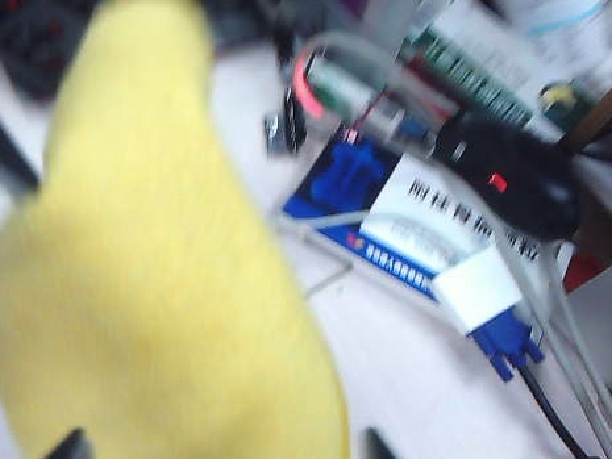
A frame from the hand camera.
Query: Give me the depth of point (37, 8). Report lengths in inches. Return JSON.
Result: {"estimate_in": 17.1}
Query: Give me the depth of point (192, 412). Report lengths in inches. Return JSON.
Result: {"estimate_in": 5.2}
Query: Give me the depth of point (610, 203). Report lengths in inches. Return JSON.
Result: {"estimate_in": 16.2}
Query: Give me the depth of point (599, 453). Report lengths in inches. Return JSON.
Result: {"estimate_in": 15.2}
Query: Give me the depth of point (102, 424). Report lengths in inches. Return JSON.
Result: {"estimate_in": 5.3}
